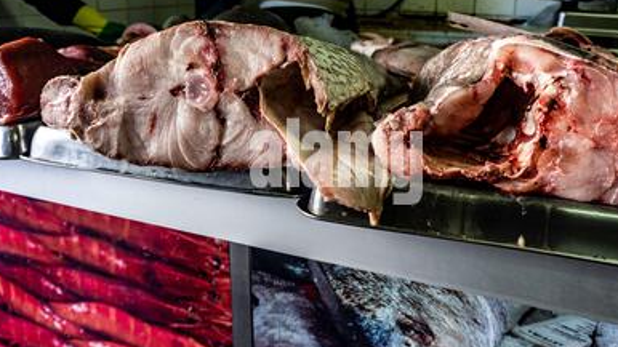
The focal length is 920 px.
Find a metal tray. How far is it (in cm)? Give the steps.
Location: (98, 162)
Opposite edges: (31, 146), (300, 194)
Size in pixels = √((300 - 31)² + (194 - 146)²) = 273 px
Real size ≈ 34.7 cm
Distance from the camera = focal length × real size / size in pixels = 920 × 34.7 / 273 = 116.9 cm
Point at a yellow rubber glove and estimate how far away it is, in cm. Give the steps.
Location: (98, 24)
Opposite edges: (76, 15), (120, 35)
Size in pixels = √((120 - 76)² + (35 - 15)²) = 48 px
Real size ≈ 12.1 cm
Distance from the camera = focal length × real size / size in pixels = 920 × 12.1 / 48 = 231.9 cm
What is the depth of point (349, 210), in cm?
101.8
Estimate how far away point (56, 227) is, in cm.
143.1
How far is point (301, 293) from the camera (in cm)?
125.1
